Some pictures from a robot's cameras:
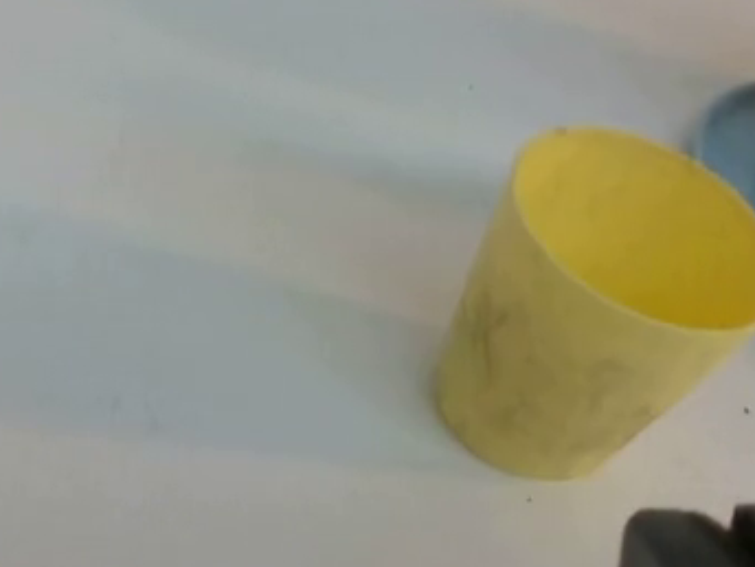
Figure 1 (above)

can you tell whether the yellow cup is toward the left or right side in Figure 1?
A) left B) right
B)

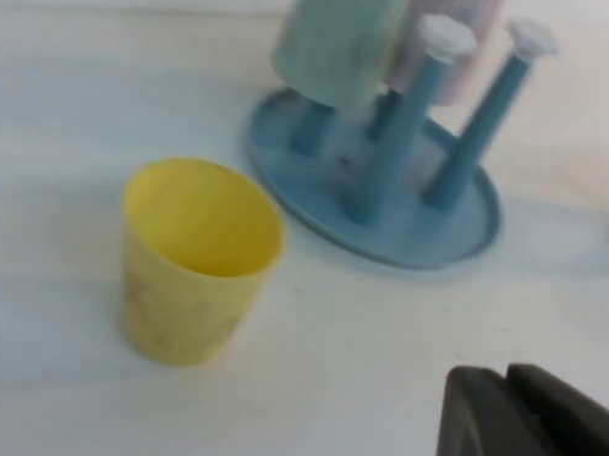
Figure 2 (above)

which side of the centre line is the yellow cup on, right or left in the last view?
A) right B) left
B)

